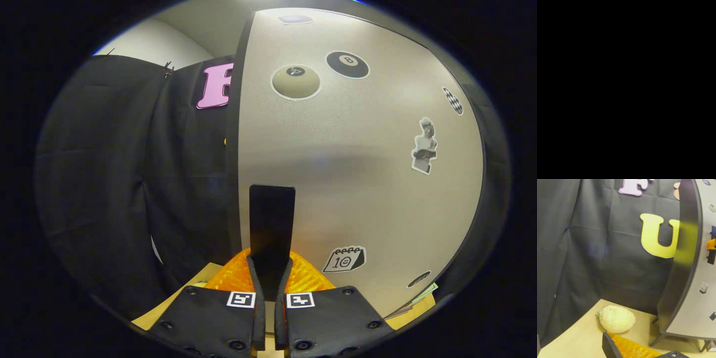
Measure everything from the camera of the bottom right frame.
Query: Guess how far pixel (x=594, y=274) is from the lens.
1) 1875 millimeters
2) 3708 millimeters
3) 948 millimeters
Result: 3
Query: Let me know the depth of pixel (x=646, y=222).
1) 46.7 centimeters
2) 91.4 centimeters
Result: 2
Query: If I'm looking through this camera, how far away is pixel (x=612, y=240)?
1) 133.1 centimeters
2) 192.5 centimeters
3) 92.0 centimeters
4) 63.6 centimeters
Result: 3
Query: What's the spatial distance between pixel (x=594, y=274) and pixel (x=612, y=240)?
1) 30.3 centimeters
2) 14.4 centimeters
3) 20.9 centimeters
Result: 1
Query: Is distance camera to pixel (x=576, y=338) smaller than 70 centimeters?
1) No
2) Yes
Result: 2
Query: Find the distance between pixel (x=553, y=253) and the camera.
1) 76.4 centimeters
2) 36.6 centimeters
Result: 1
